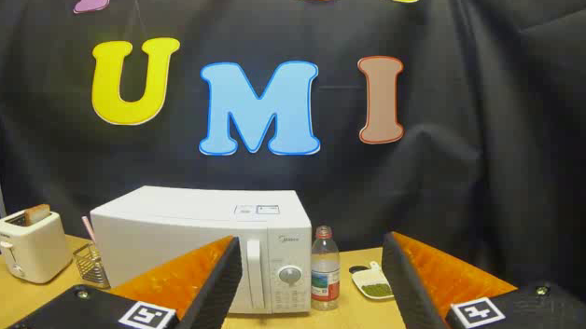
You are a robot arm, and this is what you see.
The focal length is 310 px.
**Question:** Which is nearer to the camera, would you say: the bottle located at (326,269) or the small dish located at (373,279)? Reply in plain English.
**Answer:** The bottle is the nearer one.

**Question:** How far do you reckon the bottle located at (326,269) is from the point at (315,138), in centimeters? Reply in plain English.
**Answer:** I get 44.9 cm.

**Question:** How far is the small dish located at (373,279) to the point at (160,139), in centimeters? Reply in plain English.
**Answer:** 72.7 cm or so.

